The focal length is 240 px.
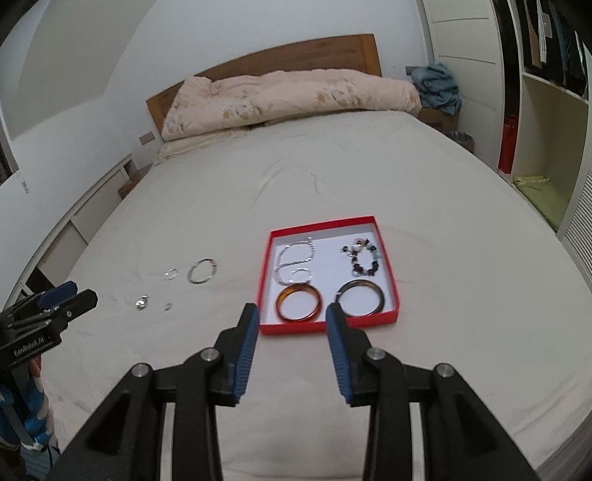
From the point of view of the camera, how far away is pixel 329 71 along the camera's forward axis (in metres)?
1.23

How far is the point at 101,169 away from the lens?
4.483 feet

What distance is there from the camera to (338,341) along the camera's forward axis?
0.295 ft

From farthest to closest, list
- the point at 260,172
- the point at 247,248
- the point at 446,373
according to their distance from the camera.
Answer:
the point at 260,172 > the point at 247,248 > the point at 446,373

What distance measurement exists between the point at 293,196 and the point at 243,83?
3.925 ft

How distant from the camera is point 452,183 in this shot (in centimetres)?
51.0

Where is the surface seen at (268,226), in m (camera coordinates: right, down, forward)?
(-0.062, -0.032, 0.535)

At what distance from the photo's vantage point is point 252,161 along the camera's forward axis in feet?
2.85

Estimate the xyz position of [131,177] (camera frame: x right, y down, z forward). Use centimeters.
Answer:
(-148.6, -58.6, 172.3)

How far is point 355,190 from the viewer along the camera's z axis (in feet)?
1.85

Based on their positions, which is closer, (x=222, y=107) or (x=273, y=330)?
(x=273, y=330)

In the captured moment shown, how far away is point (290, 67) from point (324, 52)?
0.26 meters

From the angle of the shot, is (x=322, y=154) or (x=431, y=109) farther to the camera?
(x=431, y=109)

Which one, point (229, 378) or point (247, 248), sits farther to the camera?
point (247, 248)

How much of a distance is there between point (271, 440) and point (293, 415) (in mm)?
45

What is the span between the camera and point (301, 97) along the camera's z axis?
1117 millimetres

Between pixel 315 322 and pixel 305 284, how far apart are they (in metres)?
0.09

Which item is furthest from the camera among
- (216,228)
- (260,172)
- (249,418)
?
(260,172)

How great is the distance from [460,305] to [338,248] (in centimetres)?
23.5

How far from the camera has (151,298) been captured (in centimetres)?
44.2

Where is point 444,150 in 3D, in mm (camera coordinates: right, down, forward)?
(505, -312, 656)

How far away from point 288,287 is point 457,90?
168.7cm

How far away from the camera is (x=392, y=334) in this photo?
289mm
